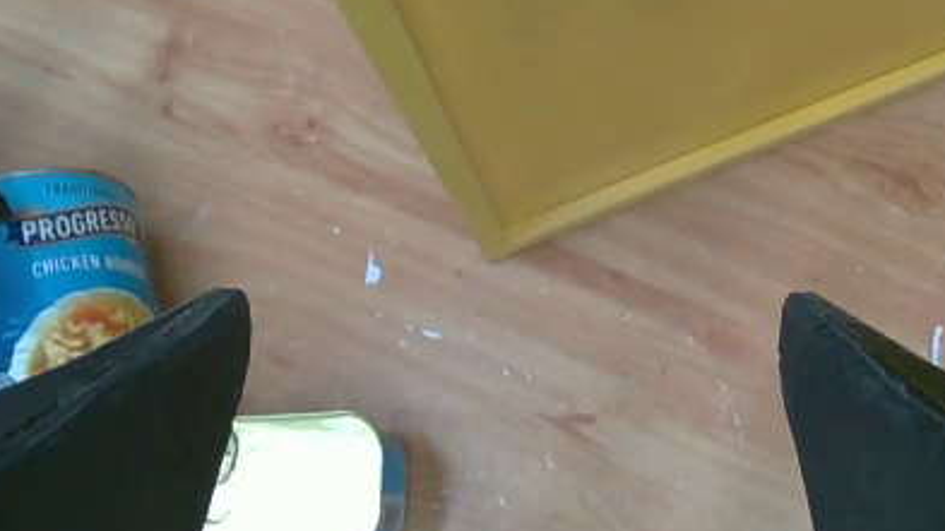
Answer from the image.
Would the test x > width / 2 evaluate to true for the golden tin at (313,484)?
no
Is less or more of the golden tin at (313,484) found on the photo's left half than on its right half?
more
